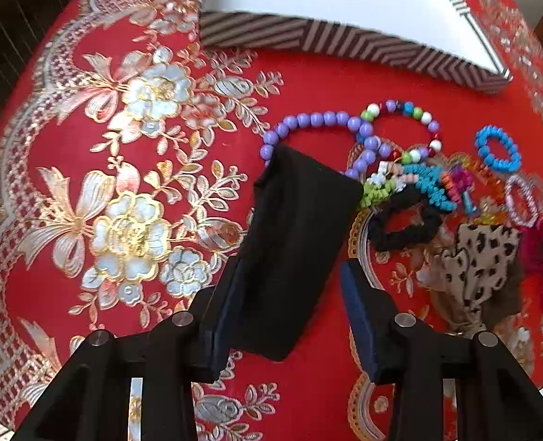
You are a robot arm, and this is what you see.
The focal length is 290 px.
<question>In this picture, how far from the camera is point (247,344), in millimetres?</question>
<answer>Maybe 135 millimetres.</answer>
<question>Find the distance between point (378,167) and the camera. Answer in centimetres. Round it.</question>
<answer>I'd estimate 18 centimetres.</answer>
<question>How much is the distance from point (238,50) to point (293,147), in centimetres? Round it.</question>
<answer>Roughly 9 centimetres.</answer>
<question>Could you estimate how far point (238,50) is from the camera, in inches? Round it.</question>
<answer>Roughly 8 inches from the viewpoint.</answer>
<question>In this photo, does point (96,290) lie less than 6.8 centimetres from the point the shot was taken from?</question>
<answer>no</answer>
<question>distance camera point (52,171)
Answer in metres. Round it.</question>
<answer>Point (52,171) sits about 0.15 metres away.</answer>
